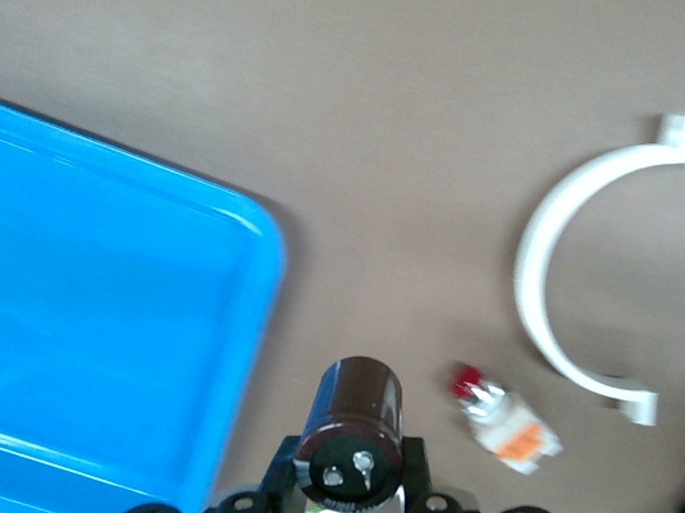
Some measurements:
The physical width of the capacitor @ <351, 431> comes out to 28 millimeters.
